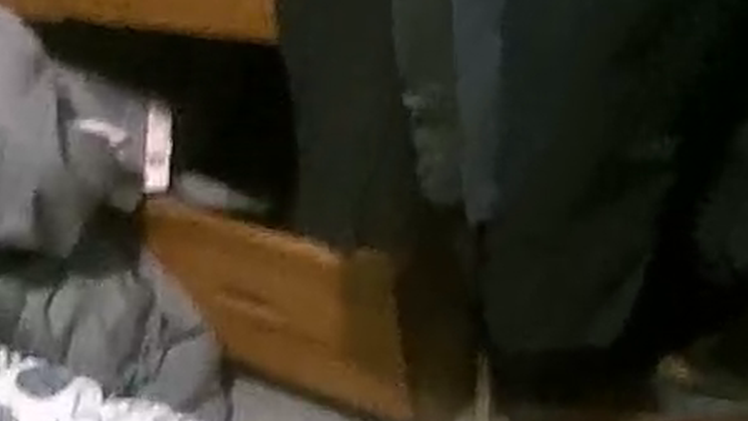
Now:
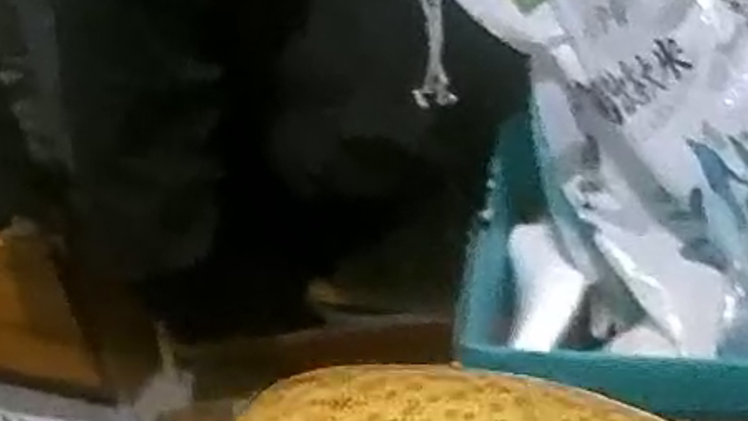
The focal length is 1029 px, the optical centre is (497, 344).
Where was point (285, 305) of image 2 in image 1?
[632, 379]
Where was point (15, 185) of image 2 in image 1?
[399, 219]
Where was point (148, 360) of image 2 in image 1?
[460, 401]
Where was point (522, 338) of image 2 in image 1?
out of view
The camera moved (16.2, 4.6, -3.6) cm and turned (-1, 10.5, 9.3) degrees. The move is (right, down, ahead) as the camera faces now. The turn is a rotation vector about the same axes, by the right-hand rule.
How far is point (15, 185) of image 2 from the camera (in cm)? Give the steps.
Match in image 1: (399, 219)
Lens distortion: too large to triangulate
Estimated depth ≈ 74.8 cm
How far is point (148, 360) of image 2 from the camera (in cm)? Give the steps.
Match in image 1: (460, 401)
Lens distortion: too large to triangulate
Estimated depth ≈ 108.3 cm
